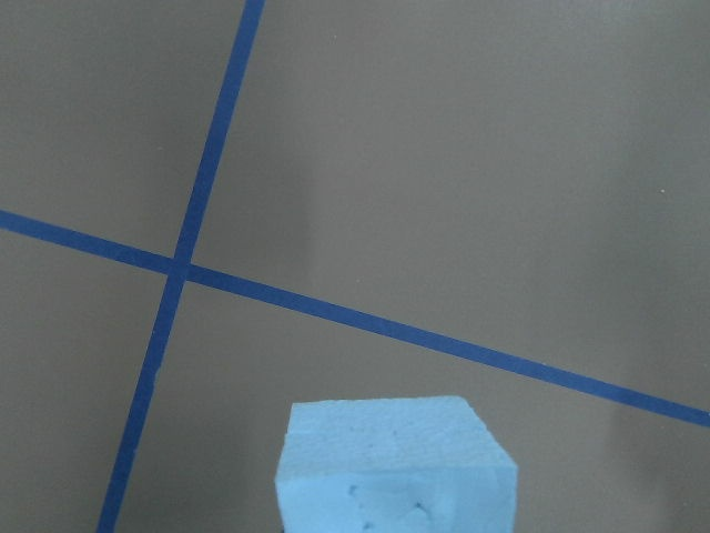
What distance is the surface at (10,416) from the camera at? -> Somewhere near 11.6 inches.
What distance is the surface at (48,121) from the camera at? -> Somewhere near 11.2 inches.
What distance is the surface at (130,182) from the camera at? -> Somewhere near 11.4 inches.
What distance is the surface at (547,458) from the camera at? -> Somewhere near 12.9 inches.
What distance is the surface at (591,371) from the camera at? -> Somewhere near 12.8 inches.
